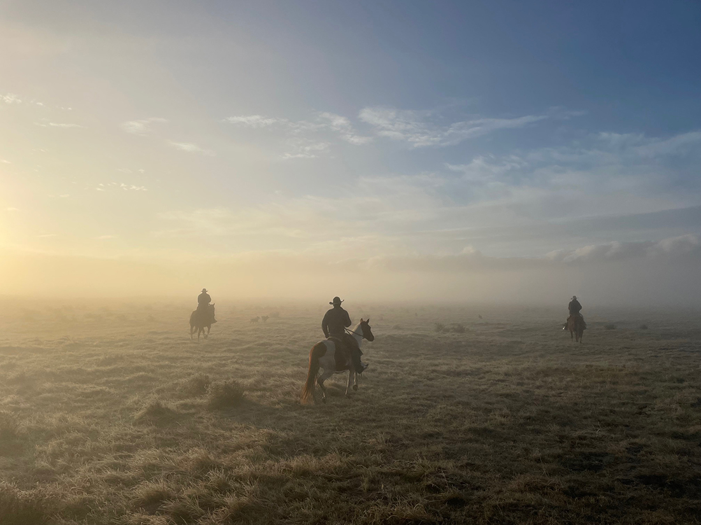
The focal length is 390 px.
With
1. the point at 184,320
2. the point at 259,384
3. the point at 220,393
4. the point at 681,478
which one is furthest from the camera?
the point at 184,320

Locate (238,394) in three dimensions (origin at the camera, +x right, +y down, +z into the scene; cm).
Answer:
(-311, 369, 1071)

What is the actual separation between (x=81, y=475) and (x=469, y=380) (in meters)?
11.6

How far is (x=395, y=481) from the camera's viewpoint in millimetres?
5852

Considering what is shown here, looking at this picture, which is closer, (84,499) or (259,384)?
(84,499)

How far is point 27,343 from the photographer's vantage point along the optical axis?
73.7ft

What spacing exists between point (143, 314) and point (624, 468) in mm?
53208

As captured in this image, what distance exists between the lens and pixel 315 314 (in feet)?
187

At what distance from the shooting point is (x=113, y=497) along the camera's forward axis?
18.2 ft

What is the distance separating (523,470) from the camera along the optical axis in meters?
6.28

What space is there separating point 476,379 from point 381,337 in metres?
13.5

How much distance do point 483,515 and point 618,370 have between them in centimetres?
1304

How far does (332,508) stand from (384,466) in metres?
1.51

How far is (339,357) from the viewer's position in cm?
1125

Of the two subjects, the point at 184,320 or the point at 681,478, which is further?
the point at 184,320

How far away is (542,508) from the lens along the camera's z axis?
4.99 meters

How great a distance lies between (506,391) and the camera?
39.0ft

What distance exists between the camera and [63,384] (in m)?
12.7

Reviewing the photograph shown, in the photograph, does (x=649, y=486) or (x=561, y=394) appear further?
(x=561, y=394)

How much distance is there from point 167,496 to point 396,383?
908cm

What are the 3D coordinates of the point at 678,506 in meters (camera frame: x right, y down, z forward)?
(4.30, 3.21, 5.05)

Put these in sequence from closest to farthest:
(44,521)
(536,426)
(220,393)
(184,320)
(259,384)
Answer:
1. (44,521)
2. (536,426)
3. (220,393)
4. (259,384)
5. (184,320)

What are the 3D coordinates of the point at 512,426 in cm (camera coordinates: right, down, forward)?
(364, 369, 869)
